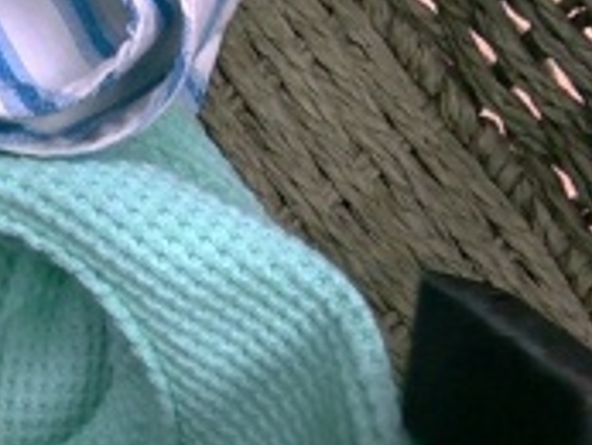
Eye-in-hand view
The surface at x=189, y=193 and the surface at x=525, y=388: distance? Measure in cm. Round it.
roughly 4 cm
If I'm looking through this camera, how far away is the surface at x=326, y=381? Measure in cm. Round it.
roughly 9 cm
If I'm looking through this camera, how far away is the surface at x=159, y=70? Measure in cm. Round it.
roughly 9 cm
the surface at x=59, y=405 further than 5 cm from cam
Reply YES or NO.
YES
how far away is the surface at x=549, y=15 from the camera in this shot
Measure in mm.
roughly 120 mm
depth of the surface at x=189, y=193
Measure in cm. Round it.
roughly 9 cm
